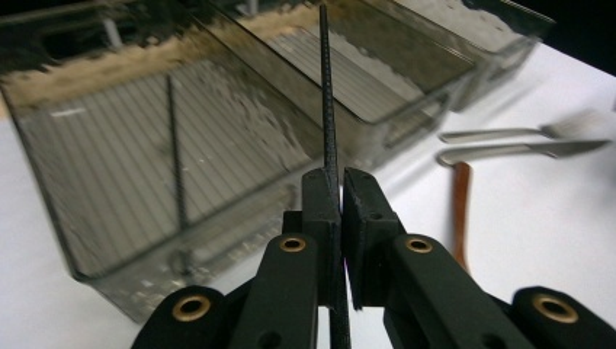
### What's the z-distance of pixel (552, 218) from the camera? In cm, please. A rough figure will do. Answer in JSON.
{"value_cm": 28}

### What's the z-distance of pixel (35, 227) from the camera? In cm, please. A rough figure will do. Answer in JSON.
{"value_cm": 23}

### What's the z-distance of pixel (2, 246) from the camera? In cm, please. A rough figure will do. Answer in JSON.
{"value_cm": 22}

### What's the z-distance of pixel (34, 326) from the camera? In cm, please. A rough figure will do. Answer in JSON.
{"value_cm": 19}

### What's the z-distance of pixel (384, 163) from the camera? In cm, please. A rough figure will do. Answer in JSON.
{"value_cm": 30}

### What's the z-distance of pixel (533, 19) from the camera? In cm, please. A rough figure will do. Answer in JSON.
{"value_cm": 39}

